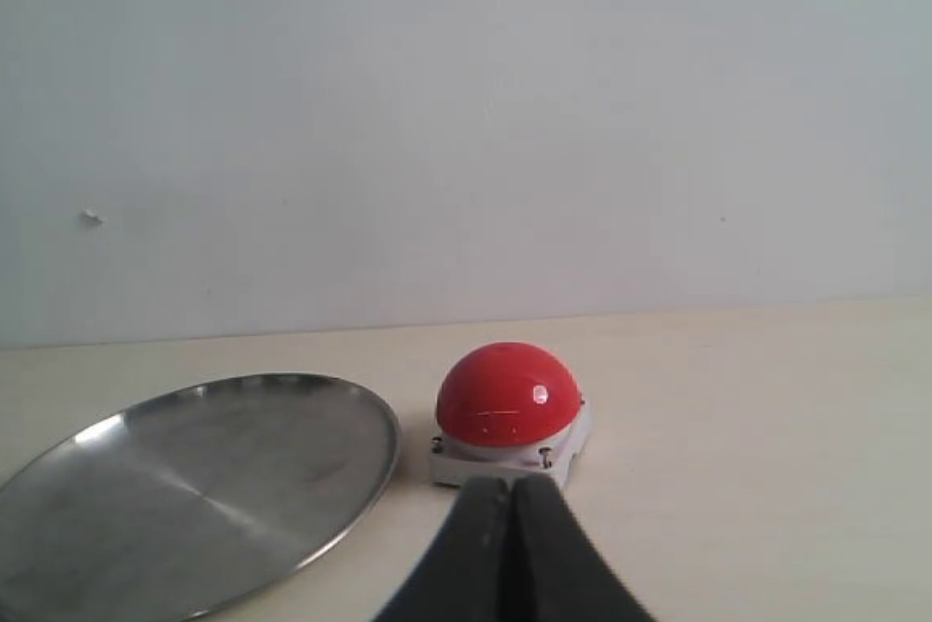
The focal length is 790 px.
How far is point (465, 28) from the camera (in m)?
0.60
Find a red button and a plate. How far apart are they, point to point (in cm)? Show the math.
Red button: pixel (510, 394), depth ≈ 46.5 cm
Plate: pixel (195, 497), depth ≈ 50.6 cm
Gap in the image plane ≈ 21.1 cm
Depth gap = 50.6 - 46.5 = 4.1 cm
Total distance = √(gap in the image plane² + depth gap²) = √(21.1² + 4.1²) = 21.5 cm
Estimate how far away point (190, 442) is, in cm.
56.5
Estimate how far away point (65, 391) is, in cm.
68.2
